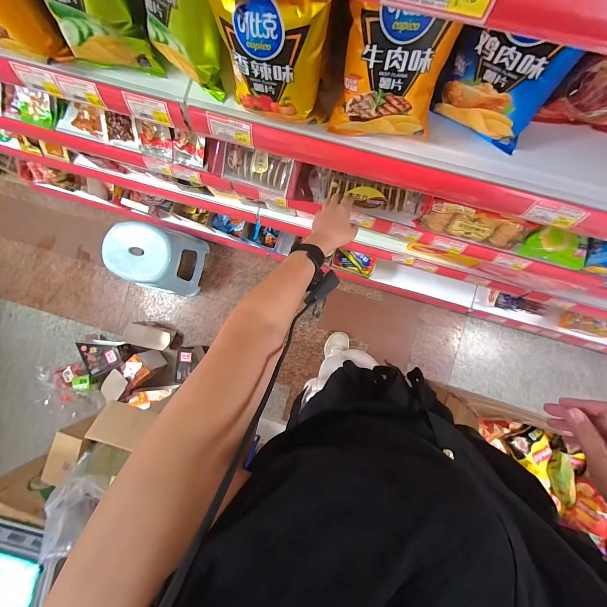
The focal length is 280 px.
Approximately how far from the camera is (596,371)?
3.953 feet

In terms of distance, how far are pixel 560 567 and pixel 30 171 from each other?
1.959 metres

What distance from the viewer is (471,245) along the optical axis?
2.093 ft

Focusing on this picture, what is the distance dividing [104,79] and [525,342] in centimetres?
160.2

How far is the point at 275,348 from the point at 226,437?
139 mm

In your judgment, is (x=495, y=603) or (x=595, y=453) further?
(x=595, y=453)

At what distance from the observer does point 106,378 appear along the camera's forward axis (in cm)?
119.2

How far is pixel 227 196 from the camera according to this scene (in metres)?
0.907

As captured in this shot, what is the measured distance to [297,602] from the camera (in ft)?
0.416

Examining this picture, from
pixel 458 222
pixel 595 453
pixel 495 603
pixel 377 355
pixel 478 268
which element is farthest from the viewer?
pixel 377 355

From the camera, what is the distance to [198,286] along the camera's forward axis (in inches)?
51.68

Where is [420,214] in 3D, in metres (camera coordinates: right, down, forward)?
(0.256, -0.196, 0.616)

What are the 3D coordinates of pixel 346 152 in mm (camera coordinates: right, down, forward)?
(73, -259, 483)

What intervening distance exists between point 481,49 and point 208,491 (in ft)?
1.551

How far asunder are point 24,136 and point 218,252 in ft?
2.361

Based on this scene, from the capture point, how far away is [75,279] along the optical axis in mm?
1415

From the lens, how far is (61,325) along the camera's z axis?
53.33 inches

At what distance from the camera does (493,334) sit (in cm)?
124.9

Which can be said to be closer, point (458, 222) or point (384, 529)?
point (384, 529)

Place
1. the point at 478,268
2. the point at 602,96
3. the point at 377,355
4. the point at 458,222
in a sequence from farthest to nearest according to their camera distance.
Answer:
the point at 377,355 → the point at 478,268 → the point at 458,222 → the point at 602,96

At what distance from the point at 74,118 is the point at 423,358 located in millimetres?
1458

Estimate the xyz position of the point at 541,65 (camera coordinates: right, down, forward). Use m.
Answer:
(0.239, -0.239, 0.283)

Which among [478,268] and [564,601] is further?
[478,268]
